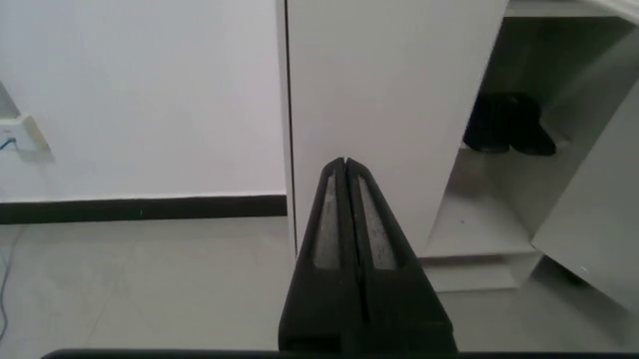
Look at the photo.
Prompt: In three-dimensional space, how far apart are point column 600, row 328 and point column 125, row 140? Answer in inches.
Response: 40.5

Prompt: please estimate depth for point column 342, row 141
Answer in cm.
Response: 41.5

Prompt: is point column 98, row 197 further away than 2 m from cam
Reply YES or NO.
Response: NO

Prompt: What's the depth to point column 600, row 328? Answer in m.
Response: 0.640

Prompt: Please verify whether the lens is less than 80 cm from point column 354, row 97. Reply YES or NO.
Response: YES

